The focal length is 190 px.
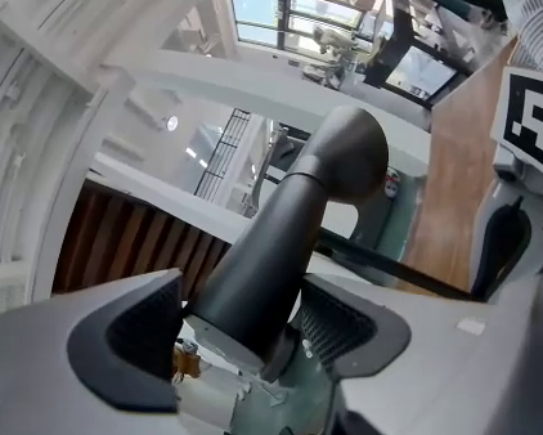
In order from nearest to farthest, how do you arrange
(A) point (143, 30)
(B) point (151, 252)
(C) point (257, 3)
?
(A) point (143, 30) < (B) point (151, 252) < (C) point (257, 3)

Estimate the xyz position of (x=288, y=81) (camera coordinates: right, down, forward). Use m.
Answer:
(0.129, -0.804, 0.996)

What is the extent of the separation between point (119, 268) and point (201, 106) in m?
6.458

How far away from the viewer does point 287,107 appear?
1023 mm

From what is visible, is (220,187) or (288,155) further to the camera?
(220,187)

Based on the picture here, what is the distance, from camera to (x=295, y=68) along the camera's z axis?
6450mm

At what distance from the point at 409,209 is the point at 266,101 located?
1269 millimetres

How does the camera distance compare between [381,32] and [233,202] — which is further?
[233,202]

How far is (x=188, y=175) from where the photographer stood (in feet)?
21.144

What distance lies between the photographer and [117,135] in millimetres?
4140

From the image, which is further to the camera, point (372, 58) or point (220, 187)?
point (220, 187)

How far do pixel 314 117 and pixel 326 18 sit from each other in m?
6.767

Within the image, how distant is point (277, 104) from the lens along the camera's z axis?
1.029 m

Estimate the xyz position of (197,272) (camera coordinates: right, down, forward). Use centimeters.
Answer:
(-109.2, 86.0, 282.9)

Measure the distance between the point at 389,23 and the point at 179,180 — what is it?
22.379ft

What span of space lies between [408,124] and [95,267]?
9.866ft

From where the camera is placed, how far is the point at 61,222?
1.073 meters

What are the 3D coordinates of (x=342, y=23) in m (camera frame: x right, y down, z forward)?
(2.610, -5.991, 4.297)

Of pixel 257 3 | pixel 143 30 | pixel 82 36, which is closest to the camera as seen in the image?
pixel 82 36

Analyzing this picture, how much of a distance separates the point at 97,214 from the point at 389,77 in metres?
2.922

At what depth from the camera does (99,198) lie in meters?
1.451

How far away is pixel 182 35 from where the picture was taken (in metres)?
3.825

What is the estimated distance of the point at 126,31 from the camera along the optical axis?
95.1cm
